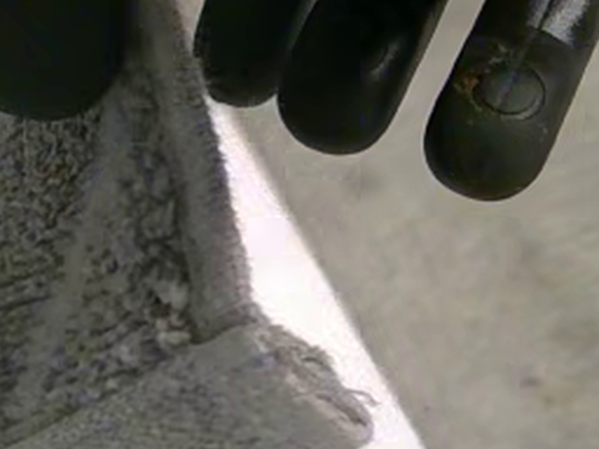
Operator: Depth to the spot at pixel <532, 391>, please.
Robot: 29.3 inches
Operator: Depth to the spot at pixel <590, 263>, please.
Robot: 28.0 inches
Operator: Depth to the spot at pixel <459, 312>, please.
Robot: 29.8 inches
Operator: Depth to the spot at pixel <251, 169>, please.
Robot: 31.3 inches
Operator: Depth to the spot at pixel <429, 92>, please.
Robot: 29.0 inches
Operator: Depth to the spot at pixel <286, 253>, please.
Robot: 30.3 inches
